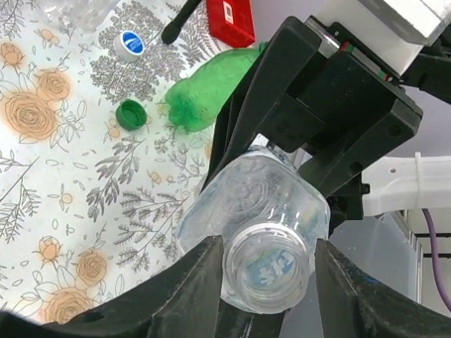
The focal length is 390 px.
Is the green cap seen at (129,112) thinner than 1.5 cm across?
no
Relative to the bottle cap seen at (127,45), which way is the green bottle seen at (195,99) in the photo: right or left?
right
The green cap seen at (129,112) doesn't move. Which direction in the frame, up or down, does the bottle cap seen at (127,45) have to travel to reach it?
down
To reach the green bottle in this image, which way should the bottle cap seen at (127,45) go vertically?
down
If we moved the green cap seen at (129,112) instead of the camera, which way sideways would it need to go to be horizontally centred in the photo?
right
